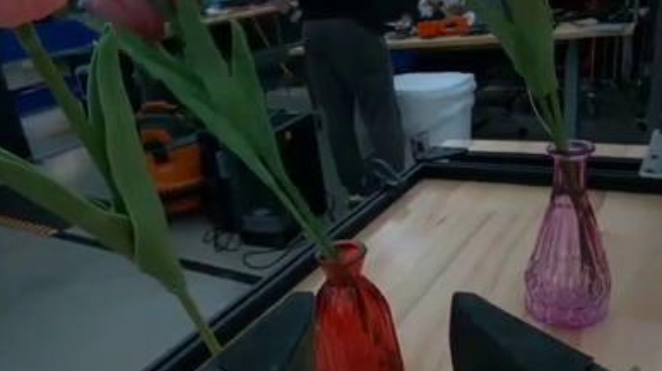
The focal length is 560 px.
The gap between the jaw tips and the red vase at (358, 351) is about 29.9cm.
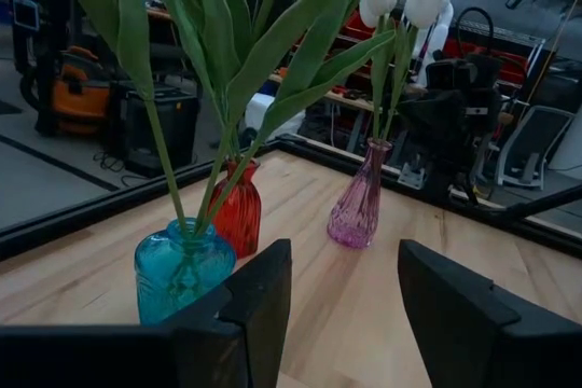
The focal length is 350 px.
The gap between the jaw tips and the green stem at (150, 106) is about 13.4cm.
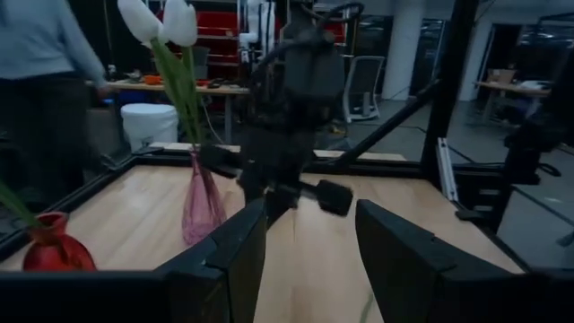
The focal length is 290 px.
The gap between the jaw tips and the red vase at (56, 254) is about 31.7cm.
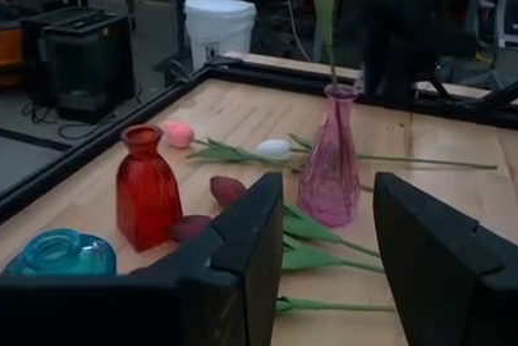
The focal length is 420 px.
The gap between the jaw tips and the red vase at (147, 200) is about 32.0cm.
